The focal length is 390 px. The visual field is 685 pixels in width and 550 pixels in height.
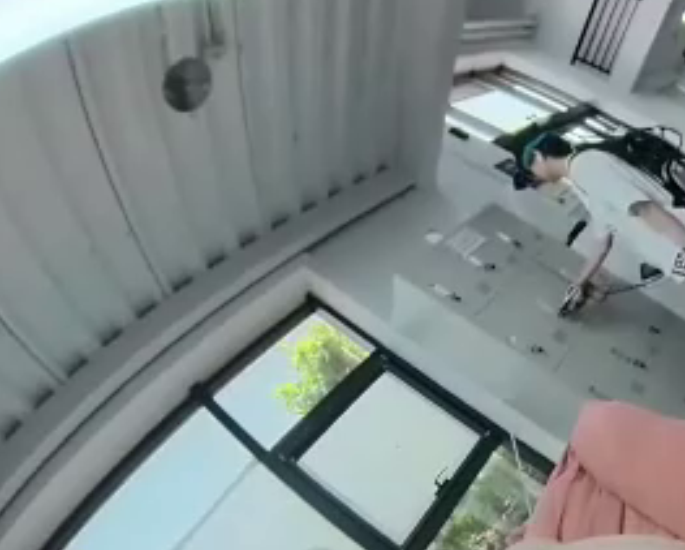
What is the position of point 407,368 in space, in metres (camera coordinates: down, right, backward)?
(0.588, 0.392, -2.457)

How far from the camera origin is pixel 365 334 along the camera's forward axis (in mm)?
2664

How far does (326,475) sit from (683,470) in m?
1.998

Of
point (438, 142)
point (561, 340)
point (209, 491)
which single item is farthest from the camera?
point (438, 142)

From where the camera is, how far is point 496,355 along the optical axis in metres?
1.751

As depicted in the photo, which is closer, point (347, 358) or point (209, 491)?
point (209, 491)

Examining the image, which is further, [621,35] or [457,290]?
[621,35]

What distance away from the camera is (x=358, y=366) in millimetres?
2538

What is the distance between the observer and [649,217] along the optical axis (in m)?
1.042

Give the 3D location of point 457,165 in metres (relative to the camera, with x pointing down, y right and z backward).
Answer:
(-1.059, 1.014, -3.664)

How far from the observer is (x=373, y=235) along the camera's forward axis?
296.8 centimetres

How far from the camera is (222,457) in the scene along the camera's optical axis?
2.270m

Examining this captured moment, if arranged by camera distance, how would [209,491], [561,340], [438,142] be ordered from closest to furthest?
1. [561,340]
2. [209,491]
3. [438,142]

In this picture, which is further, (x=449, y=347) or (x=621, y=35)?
(x=621, y=35)

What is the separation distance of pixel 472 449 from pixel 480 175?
8.204 feet

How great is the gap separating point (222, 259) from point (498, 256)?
172.0 centimetres

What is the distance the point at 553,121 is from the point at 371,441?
4.774m

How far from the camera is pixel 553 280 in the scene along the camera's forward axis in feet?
6.290

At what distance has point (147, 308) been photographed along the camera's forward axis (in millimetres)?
2438

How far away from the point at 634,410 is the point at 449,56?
2.814 meters

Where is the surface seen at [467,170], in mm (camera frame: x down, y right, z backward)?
(-1003, 1098, -3597)

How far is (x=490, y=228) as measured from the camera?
2.255 m

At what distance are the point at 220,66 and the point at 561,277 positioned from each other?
2076 mm
